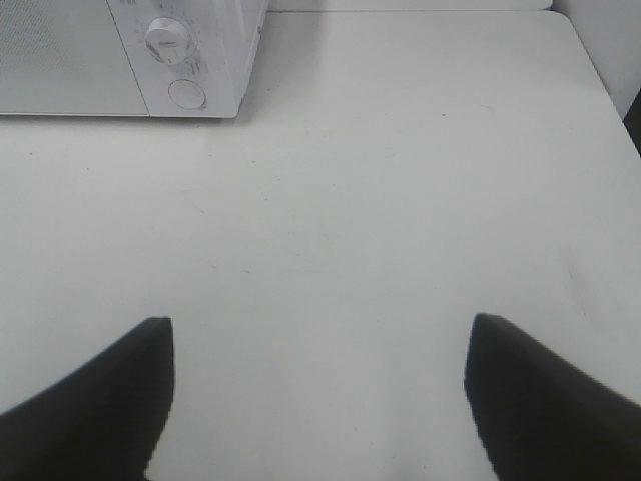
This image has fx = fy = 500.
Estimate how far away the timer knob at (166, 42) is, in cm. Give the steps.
Physical size ≈ 3.8 cm
Edge pixels: (153, 56), (184, 25)
Size in pixels = √((184 - 153)² + (56 - 25)²) = 44 px
Depth = focal length · physical size / size in pixels = 500 · 3.8 / 44 = 43.2 cm
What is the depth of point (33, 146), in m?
0.529
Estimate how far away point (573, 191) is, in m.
0.467
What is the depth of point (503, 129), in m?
0.526
